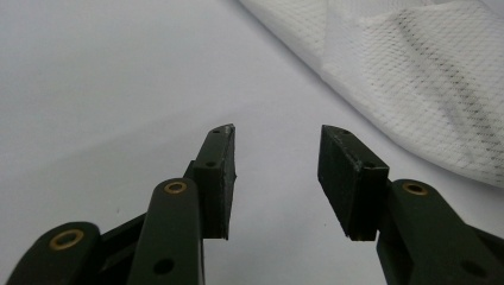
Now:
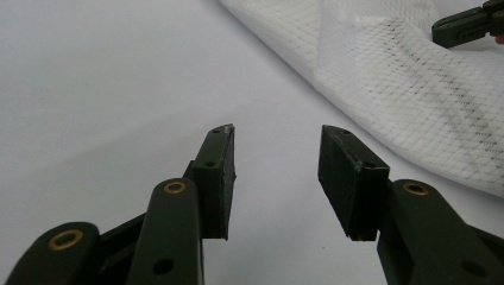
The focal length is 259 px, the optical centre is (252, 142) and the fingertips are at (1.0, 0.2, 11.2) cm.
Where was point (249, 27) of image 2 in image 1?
[259, 17]
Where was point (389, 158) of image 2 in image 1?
[388, 147]
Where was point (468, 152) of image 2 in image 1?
[465, 143]
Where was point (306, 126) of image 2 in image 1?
[308, 121]
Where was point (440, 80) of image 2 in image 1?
[441, 74]
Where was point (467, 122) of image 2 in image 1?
[465, 115]
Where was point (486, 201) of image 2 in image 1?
[483, 191]
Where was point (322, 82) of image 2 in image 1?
[328, 73]
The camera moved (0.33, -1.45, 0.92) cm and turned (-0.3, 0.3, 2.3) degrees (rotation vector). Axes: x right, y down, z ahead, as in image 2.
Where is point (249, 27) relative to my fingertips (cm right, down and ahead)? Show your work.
Same point in image 1: (259, 17)
Lens distortion: small, but the shift is too small to rely on once the turn is undone
Depth by eye ≈ 19.8 cm
Right of the camera = (x − centre x) × depth ÷ focal length = (249 − 252) × 19.8 ÷ 259 = -0.2 cm
Down from the camera = (y − centre y) × depth ÷ focal length = (27 − 142) × 19.8 ÷ 259 = -8.8 cm
Offset = (right, down, depth) − fingertips = (-0.2, -8.8, 19.8) − (1.0, 0.2, 11.2) = (-1.2, -9.0, 8.6) cm
Between the fingers? no
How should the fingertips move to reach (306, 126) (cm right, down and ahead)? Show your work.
Same point in image 1: (308, 121)
Lens distortion: small
With the camera's turn undone = (308, 121) rotated by (0.3, -0.3, -2.3) degrees = (306, 117)
Shift in y = 117 − 126 = -9 px, too small to triangulate
Depth by eye ≈ 18.0 cm
Right of the camera = (x − centre x) × depth ÷ focal length = (306 − 252) × 18.0 ÷ 259 = 3.8 cm
Down from the camera = (y − centre y) × depth ÷ focal length = (126 − 142) × 18.0 ÷ 259 = -1.1 cm
Offset = (right, down, depth) − fingertips = (3.8, -1.1, 18.0) − (1.0, 0.2, 11.2) = (2.8, -1.3, 6.8) cm
Between the fingers? no
